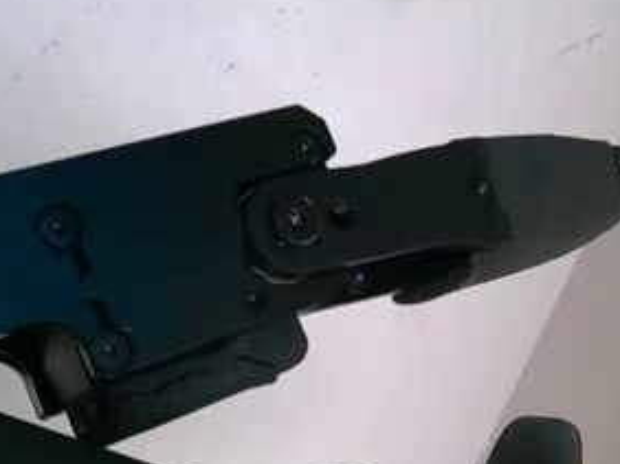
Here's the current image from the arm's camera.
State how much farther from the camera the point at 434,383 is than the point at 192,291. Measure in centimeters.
49.1 centimeters more distance.
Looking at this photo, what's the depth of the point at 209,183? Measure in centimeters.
I'd say 8.8 centimeters.
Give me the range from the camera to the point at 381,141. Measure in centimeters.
Approximately 44.1 centimeters.
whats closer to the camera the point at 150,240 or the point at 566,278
The point at 150,240, I think.
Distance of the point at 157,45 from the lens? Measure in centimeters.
Estimated at 30.6 centimeters.
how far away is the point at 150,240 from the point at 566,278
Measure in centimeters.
approx 73.1 centimeters
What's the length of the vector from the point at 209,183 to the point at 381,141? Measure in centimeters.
About 35.7 centimeters, straight-line.
